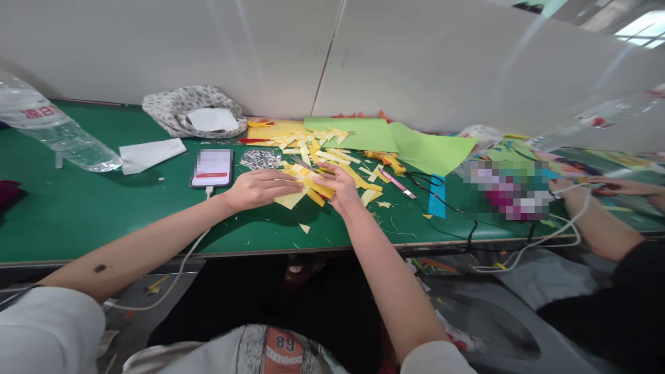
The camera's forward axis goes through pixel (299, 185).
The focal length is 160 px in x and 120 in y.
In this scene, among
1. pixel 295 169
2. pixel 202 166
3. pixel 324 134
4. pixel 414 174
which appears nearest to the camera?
pixel 295 169

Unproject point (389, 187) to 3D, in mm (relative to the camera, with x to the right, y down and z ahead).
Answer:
(231, 7, 416)

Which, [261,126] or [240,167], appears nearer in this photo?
[240,167]

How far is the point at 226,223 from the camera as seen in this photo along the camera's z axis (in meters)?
0.287

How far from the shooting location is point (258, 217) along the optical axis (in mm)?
304

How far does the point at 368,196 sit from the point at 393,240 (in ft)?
0.413

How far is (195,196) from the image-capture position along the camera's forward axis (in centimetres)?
32.3

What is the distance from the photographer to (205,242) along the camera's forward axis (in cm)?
26.1

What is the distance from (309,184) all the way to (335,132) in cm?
35.6

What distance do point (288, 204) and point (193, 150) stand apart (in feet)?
1.066

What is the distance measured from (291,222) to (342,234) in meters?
0.099

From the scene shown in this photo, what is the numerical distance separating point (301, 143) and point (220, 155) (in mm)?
231

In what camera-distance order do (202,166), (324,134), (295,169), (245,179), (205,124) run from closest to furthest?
(245,179), (295,169), (202,166), (205,124), (324,134)

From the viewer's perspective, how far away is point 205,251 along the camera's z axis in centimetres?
25.4

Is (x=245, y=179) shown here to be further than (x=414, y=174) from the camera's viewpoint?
No

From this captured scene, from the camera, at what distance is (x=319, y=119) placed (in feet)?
1.971

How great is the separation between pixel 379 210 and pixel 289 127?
0.435 m

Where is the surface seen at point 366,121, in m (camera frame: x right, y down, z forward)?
(0.251, -0.311, 0.605)

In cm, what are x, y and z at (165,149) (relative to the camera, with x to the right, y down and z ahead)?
(-32.9, -11.7, 40.1)

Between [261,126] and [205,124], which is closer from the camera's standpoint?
[205,124]

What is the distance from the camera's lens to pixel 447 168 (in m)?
0.505

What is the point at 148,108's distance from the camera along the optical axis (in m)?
0.428

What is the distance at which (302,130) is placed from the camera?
54.6 cm
